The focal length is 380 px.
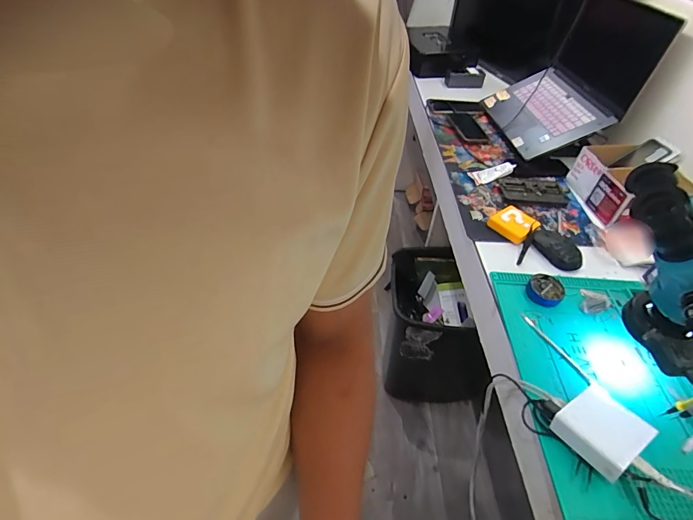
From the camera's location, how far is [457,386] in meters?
1.38

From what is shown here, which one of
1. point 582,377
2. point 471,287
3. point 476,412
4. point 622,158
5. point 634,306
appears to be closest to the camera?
point 634,306

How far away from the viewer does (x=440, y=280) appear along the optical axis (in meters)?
1.20

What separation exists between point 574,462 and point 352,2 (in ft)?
1.86

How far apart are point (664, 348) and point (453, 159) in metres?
0.62

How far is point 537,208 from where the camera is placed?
2.740ft

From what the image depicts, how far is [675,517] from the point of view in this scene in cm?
45.1

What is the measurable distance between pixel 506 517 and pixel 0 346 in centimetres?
130.9

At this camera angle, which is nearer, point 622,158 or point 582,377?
point 582,377

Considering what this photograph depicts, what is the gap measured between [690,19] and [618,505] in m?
0.80

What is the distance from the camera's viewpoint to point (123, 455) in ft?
0.57

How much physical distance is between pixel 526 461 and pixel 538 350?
0.546ft

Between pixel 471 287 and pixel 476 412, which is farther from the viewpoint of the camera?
pixel 476 412

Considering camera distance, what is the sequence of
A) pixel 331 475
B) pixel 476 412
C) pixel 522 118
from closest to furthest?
pixel 331 475
pixel 522 118
pixel 476 412

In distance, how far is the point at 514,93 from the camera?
3.545 feet

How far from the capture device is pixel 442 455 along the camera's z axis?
3.993 ft

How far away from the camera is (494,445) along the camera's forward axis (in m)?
1.17

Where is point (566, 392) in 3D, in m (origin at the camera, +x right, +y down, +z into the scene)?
(0.322, 0.194, 0.561)

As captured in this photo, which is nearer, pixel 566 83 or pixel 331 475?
pixel 331 475

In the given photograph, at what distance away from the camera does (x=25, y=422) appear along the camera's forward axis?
144 mm

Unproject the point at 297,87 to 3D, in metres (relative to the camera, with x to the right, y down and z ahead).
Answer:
(-0.022, -0.078, 0.174)

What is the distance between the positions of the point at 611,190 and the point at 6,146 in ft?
3.01

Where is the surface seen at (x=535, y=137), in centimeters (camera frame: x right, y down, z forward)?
(47.0, -30.4, 94.9)
